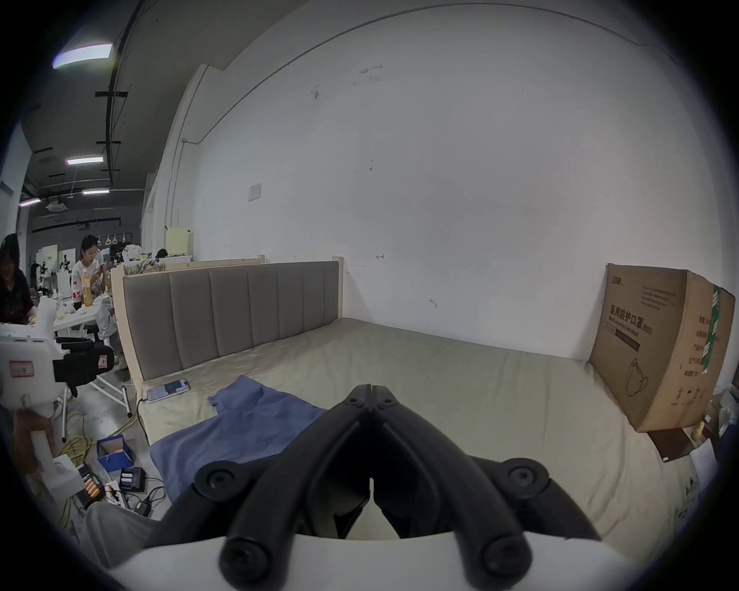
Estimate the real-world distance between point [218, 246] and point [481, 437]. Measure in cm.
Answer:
It comes to 292.8 cm.
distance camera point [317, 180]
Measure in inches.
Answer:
54.9 in from the camera.
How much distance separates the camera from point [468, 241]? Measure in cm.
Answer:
Around 99.4 cm.
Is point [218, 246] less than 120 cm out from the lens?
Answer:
No.
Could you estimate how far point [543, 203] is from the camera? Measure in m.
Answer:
0.767 m from the camera.
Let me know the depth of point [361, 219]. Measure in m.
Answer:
I'd say 1.274 m.
